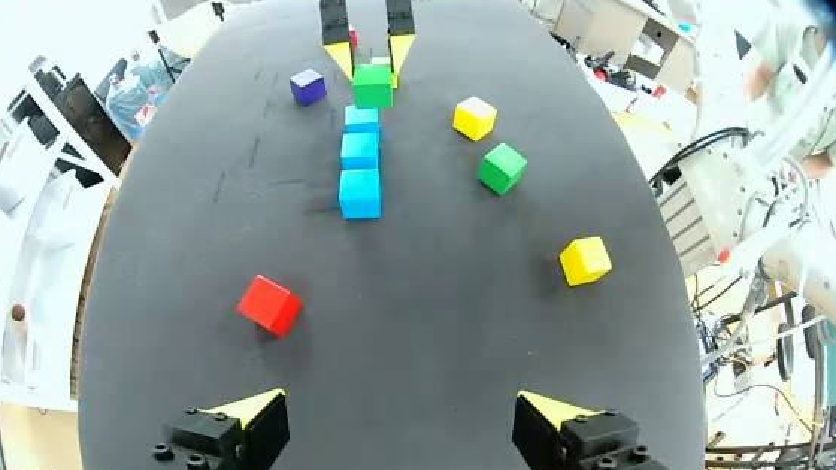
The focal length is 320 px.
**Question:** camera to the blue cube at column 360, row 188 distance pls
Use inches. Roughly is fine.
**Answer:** around 9 in

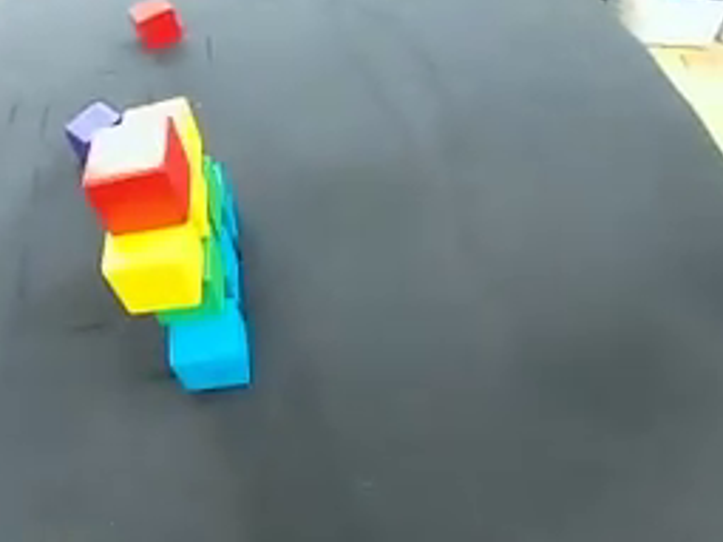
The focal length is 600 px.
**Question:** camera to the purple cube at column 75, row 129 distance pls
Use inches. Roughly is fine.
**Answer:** around 13 in

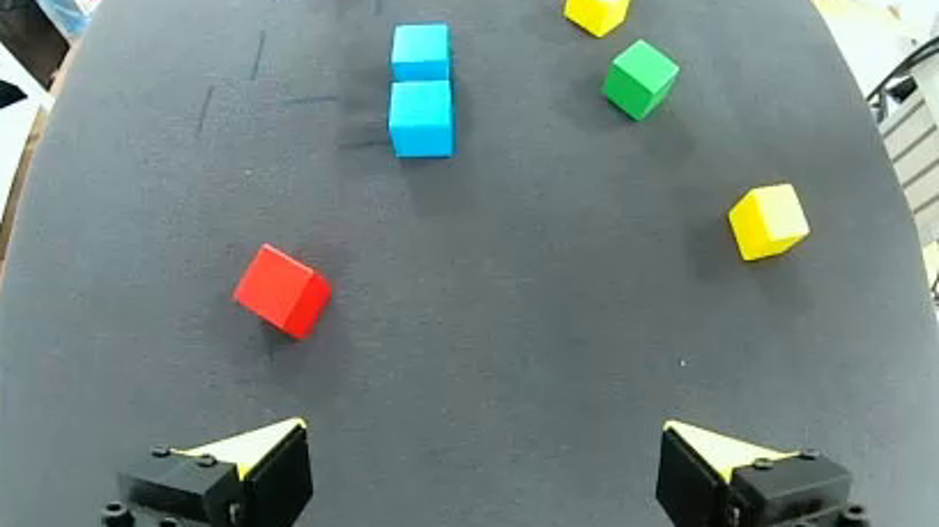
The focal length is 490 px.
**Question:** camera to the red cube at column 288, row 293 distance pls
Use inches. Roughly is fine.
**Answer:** around 8 in

